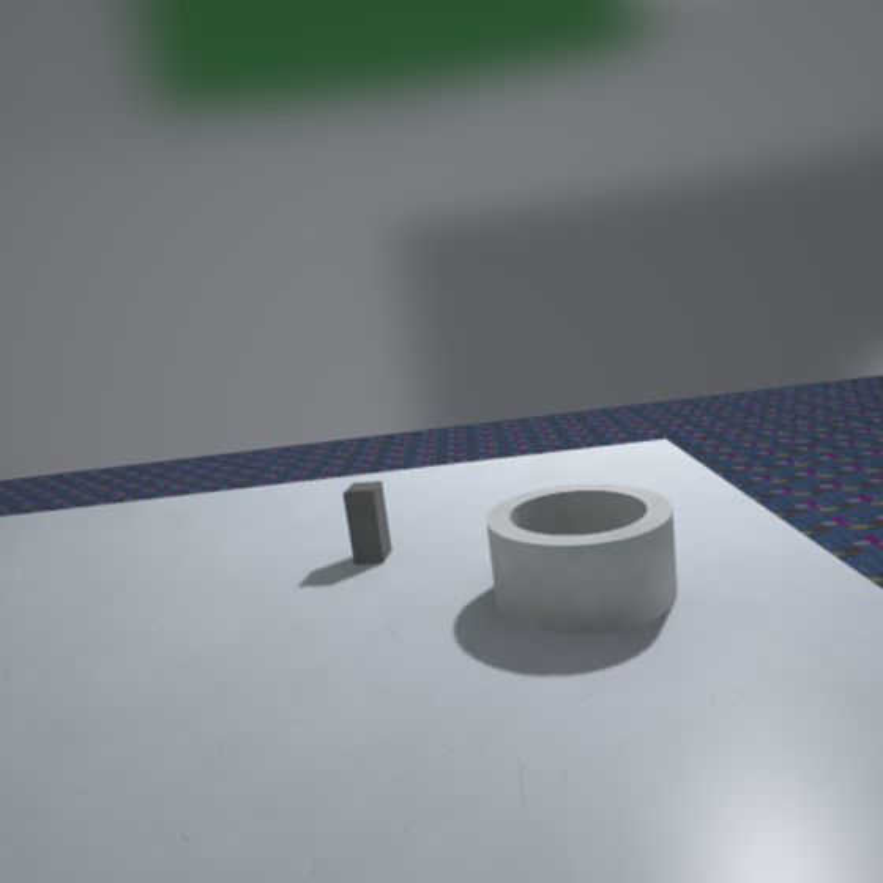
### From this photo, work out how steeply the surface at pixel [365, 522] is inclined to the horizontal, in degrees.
~90°

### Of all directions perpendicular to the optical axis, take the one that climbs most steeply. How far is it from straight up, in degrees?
~12°

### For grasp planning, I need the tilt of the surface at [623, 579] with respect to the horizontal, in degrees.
~90°

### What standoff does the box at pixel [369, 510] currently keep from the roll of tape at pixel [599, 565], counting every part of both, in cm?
~9.3 cm

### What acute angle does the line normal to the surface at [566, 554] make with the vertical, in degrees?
~88°

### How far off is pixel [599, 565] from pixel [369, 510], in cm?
~18.1 cm

